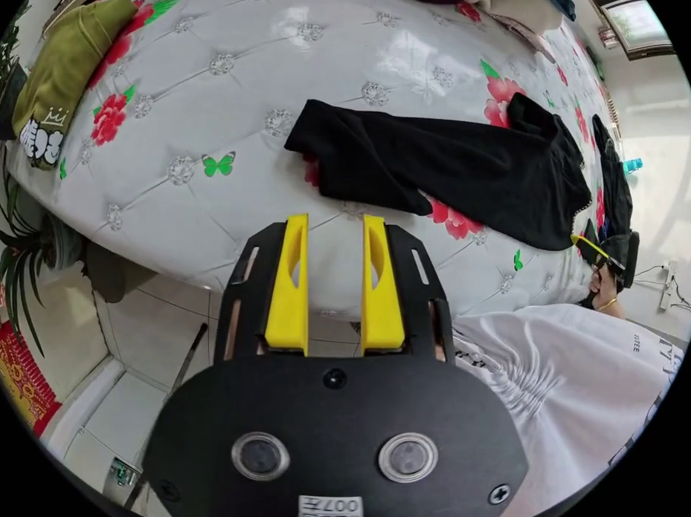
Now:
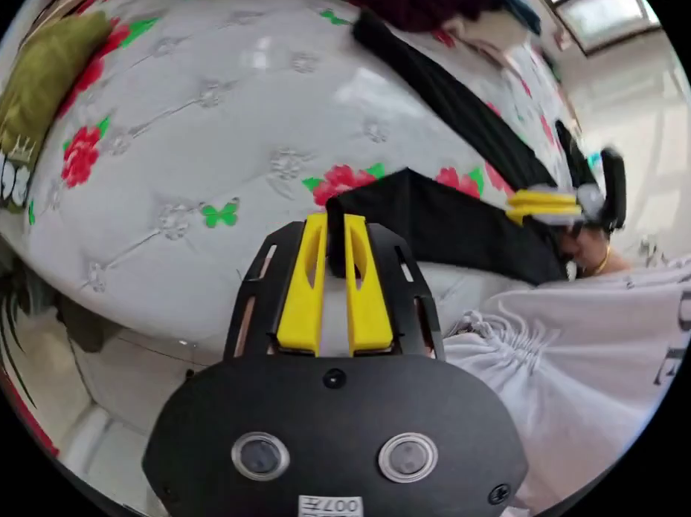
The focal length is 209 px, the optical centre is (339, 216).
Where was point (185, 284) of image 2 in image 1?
[184, 223]
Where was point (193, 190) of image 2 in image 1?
[199, 144]
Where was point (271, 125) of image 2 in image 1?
[272, 89]
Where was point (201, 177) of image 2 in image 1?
[207, 133]
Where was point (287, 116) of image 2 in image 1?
[287, 81]
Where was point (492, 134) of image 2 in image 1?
[514, 114]
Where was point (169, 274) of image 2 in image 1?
[172, 214]
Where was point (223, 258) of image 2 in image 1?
[217, 202]
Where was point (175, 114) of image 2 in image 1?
[190, 80]
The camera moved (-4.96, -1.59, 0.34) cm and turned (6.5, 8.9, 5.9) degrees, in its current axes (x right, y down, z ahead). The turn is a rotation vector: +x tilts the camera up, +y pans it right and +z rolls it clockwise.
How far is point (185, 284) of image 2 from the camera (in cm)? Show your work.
Match in image 1: (184, 223)
Lens distortion: too large to triangulate
Estimated depth: about 15.3 cm
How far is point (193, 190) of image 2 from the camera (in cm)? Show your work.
Match in image 1: (199, 144)
Lens distortion: too large to triangulate
Estimated depth: about 16.7 cm
